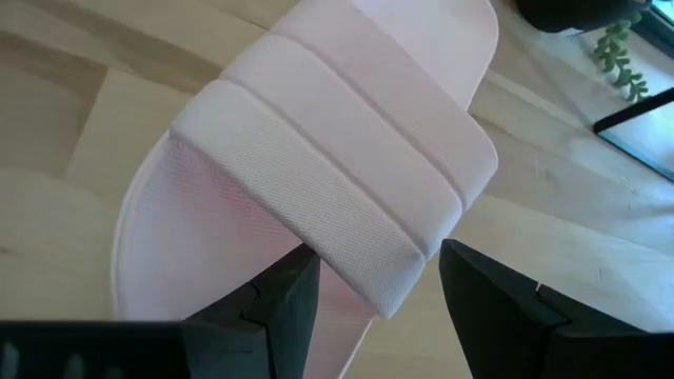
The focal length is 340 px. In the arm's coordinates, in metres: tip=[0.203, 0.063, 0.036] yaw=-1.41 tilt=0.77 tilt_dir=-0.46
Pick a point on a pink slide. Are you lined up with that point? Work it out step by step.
Pink slide: pixel (326, 152)
Spot straight below the gripper: (371, 252)
Gap right in the picture ≈ -0.020 m
Gap up in the picture ≈ 0.028 m
Picture right, in the arm's axes = (cos(yaw), sin(yaw)) = (cos(-1.41), sin(-1.41)) = (0.160, -0.987)
Picture up, in the arm's axes = (-sin(yaw), cos(yaw)) = (0.987, 0.160)
Move = gap right × picture right + gap up × picture up = -0.020 × (0.160, -0.987) + 0.028 × (0.987, 0.160) = (0.024, 0.024) m
Target = tip + move = (0.203, 0.063) + (0.024, 0.024) = (0.227, 0.087) m
Distance to move = √(0.024² + 0.024²) = 0.034 m
Lined up (within 0.02 m)? 0.034 ≥ 0.02, so no
